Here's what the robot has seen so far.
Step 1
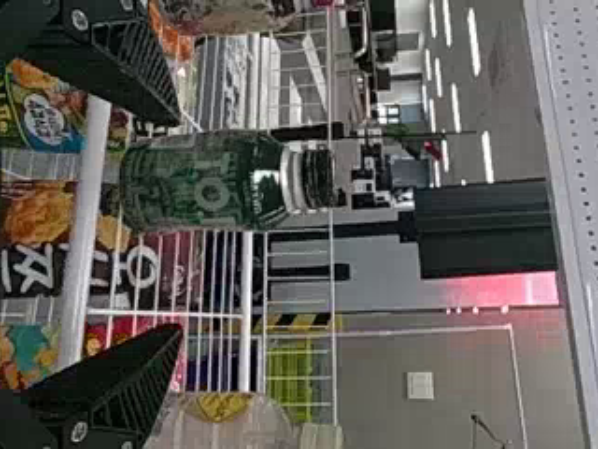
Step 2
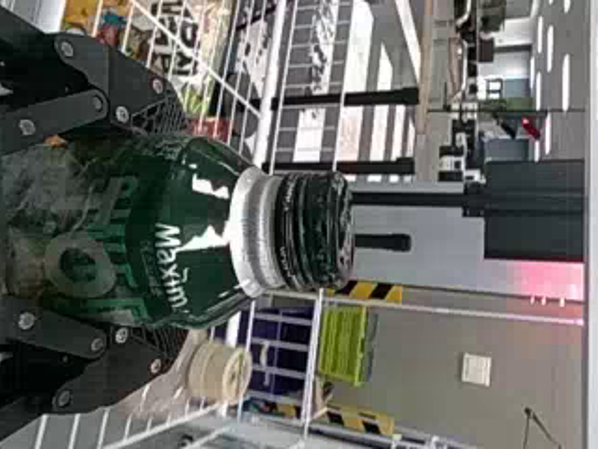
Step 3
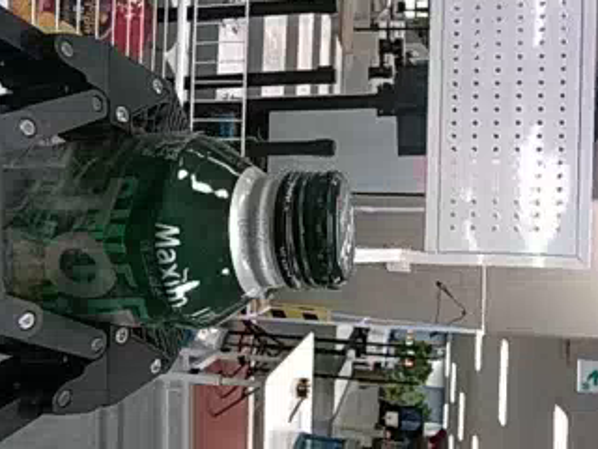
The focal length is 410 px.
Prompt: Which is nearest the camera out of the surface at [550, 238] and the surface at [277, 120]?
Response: surface at [550, 238]

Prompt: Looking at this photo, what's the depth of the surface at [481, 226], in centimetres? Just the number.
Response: 47

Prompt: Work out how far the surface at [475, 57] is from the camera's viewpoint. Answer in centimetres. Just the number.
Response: 48

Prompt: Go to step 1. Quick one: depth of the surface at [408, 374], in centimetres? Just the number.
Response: 190

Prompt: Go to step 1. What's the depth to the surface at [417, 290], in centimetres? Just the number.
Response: 200

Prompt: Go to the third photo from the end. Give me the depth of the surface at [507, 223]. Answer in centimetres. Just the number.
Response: 130

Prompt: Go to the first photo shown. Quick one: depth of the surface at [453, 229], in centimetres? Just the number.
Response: 130

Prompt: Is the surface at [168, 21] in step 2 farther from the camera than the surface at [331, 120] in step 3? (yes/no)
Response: no

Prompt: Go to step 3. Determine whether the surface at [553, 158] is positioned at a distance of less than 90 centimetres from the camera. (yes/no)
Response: yes

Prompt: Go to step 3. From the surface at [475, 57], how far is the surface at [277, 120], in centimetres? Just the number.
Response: 190

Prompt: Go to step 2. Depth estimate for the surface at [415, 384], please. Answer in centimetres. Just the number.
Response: 187

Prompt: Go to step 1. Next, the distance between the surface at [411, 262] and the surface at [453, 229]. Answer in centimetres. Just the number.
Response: 76

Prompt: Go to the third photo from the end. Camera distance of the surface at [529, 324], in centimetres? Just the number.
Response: 182

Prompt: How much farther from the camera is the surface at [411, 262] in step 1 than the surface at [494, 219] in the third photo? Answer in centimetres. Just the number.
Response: 156

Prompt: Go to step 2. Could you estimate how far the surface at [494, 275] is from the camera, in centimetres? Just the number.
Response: 183

